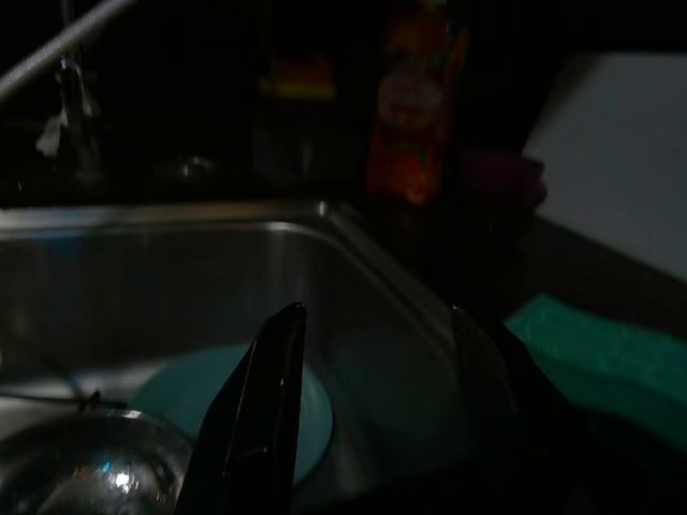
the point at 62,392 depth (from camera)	0.449 meters
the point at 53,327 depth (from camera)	0.446 meters
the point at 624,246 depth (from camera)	0.441 meters
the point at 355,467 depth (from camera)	0.407 meters
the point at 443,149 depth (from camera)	0.490 meters
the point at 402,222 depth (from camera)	0.464 meters
